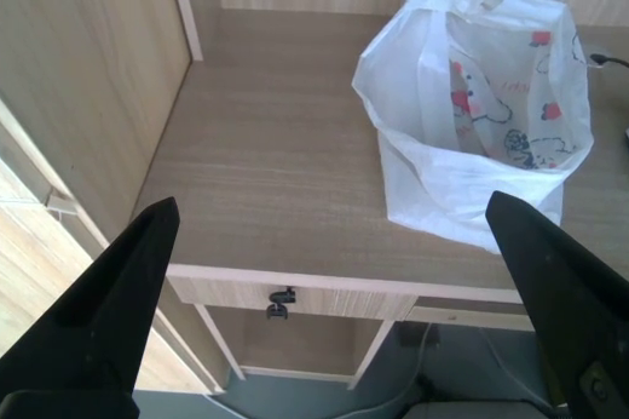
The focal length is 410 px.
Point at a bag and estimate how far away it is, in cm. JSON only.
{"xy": [489, 121], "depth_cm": 49.2}
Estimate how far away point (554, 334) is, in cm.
9.7
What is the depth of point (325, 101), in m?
0.520
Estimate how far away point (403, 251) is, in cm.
39.8
